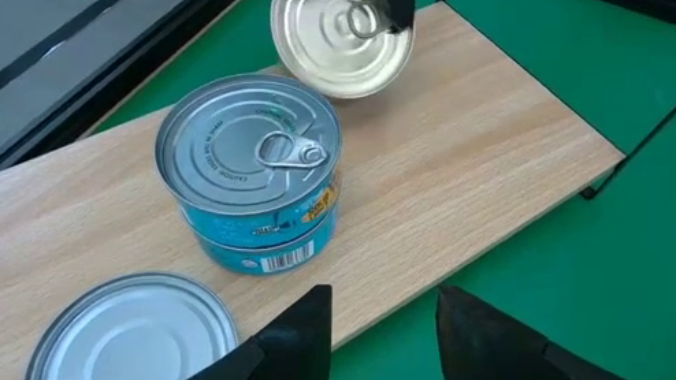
What's the along-axis gap between the gripper tips and the teal-labelled tin at <248, 145> in millimetres?
Answer: 110 mm
pointing at the teal-labelled tin at <248, 145>: required horizontal and vertical move
(Unit: millimetres)
Answer: Left 55 mm / up 22 mm
